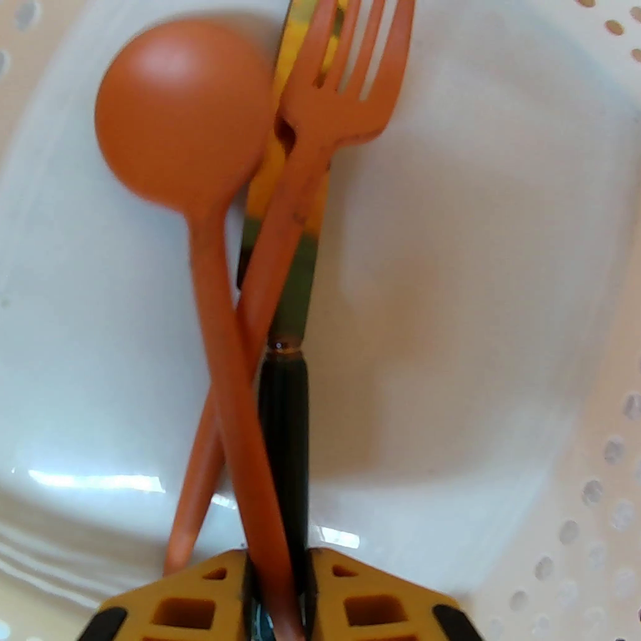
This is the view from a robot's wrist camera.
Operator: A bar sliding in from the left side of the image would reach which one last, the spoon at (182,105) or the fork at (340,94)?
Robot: the fork
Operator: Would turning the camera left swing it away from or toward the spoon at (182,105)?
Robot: toward
